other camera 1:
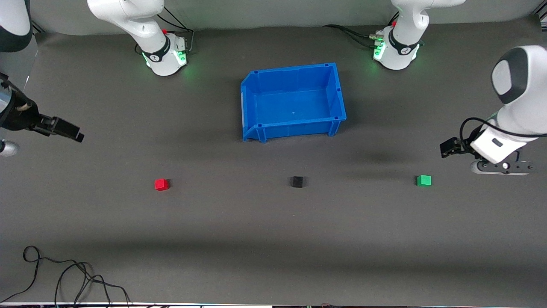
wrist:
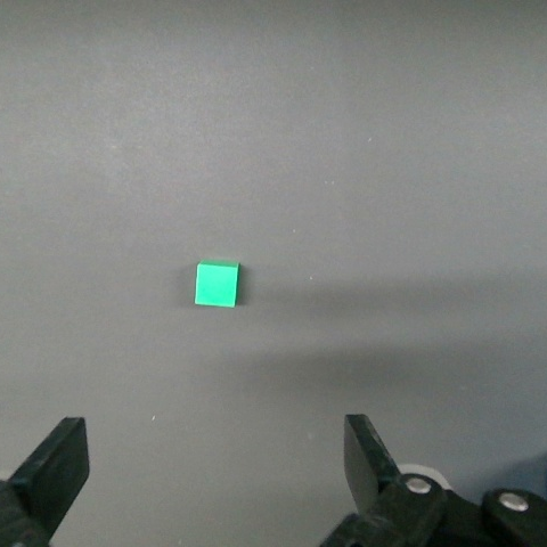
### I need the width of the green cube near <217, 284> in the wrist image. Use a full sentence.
To grasp the green cube near <217, 284> in the wrist image, the gripper must open about 4.1cm.

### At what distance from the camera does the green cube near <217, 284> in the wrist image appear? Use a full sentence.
The depth of the green cube near <217, 284> in the wrist image is 39.2cm.

